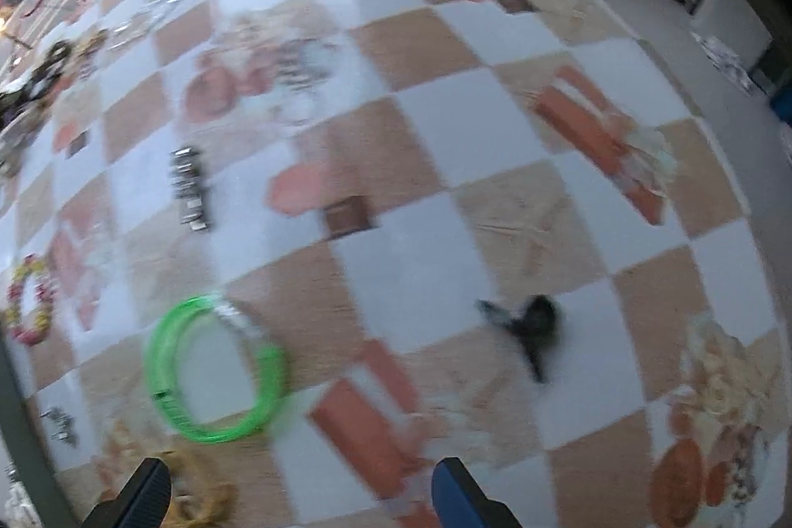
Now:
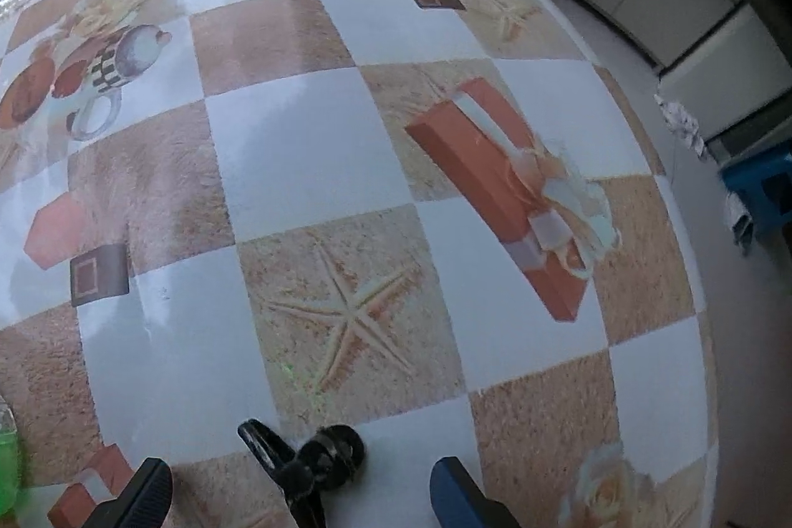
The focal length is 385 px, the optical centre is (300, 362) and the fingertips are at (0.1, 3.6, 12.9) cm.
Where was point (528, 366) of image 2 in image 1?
[640, 256]
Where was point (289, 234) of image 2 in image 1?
[480, 182]
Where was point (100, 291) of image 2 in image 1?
[352, 228]
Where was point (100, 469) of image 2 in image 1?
[366, 360]
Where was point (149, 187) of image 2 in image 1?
[371, 156]
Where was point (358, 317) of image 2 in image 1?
[534, 230]
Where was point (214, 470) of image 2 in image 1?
[457, 344]
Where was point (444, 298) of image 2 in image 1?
[582, 215]
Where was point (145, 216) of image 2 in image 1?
[375, 175]
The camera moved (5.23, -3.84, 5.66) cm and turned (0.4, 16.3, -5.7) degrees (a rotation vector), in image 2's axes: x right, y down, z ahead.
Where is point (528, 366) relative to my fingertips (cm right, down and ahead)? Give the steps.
Match in image 1: (640, 256)
Lens distortion: too large to triangulate
Depth by eye ≈ 11.6 cm
Right of the camera ≈ 7.9 cm
Down from the camera ≈ 0.1 cm
Offset = (right, down, depth) − fingertips = (7.9, 0.1, 11.6) − (0.1, 3.6, 12.9) = (7.8, -3.5, -1.3) cm
Between the fingers? no
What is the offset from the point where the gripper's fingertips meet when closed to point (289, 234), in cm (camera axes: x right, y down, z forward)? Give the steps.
Match in image 1: (480, 182)
Lens distortion: too large to triangulate
Depth by eye ≈ 12.1 cm
Right of the camera ≈ -0.3 cm
Down from the camera ≈ -4.2 cm
Offset = (right, down, depth) − fingertips = (-0.3, -4.2, 12.1) − (0.1, 3.6, 12.9) = (-0.4, -7.8, -0.8) cm
Between the fingers? no
